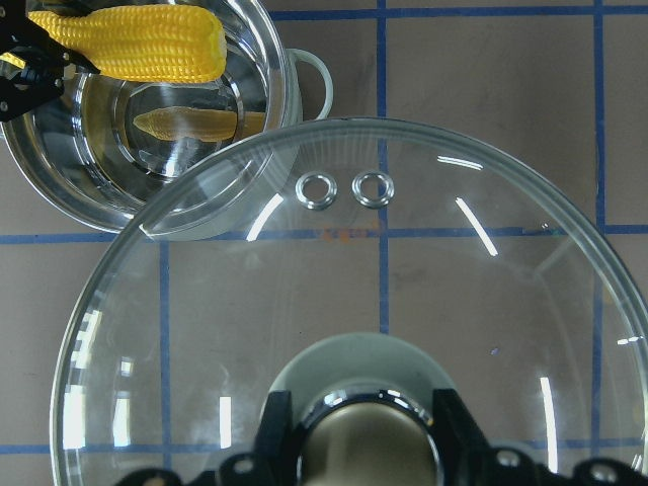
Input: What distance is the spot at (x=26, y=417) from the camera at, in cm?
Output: Roughly 52.3cm.
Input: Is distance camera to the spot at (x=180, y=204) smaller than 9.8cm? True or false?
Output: false
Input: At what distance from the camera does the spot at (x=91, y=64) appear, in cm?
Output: About 33.4cm.
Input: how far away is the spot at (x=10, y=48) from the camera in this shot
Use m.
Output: 0.258m or so.
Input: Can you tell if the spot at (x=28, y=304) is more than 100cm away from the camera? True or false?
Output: false
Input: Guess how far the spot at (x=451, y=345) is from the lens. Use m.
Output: Looks like 0.490m.
